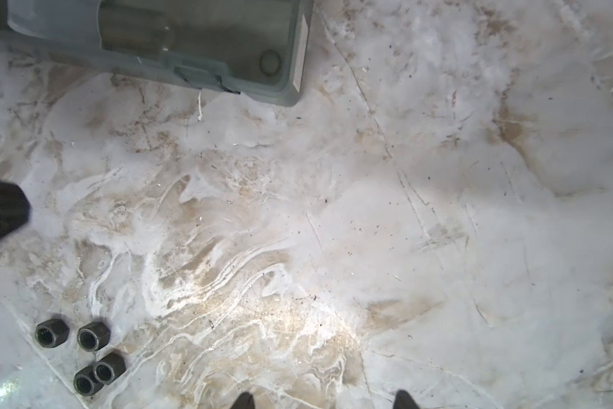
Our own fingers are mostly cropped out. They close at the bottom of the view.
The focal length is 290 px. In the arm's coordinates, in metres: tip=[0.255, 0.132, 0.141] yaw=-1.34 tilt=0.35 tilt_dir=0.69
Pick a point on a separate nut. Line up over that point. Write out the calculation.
Separate nut: at (53, 329)
Where the gripper would land: (347, 287)
Gap right in the picture ≈ -0.251 m
Gap up in the picture ≈ -0.043 m
Picture right, in the arm's axes = (cos(yaw), sin(yaw)) = (cos(-1.34), sin(-1.34)) = (0.229, -0.973)
Picture up, in the arm's axes = (-sin(yaw), cos(yaw)) = (0.973, 0.229)
Move = gap right · picture right + gap up · picture up = -0.251 · (0.229, -0.973) + (-0.043) · (0.973, 0.229) = (-0.099, 0.234) m
Target = tip + move = (0.255, 0.132) + (-0.099, 0.234) = (0.156, 0.366) m
Length of the move = √((-0.099)² + 0.234²) = 0.254 m
Lined up before moving (within 0.02 m)? 0.254 ≥ 0.02, so no
